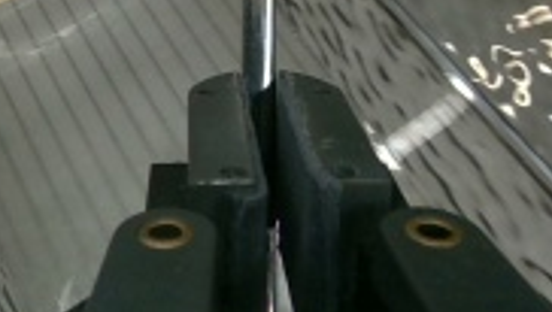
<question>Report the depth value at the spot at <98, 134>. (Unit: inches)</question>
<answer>Somewhere near 10.4 inches.</answer>
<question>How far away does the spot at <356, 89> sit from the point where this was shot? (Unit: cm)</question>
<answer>About 25.9 centimeters from the camera.</answer>
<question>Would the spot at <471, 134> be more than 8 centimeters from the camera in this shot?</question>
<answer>Yes</answer>
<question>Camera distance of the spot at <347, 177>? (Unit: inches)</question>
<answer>3.1 inches or so.</answer>
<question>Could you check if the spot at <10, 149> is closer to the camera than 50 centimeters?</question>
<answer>Yes</answer>
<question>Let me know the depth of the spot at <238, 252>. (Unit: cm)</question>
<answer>Roughly 7.9 centimeters.</answer>
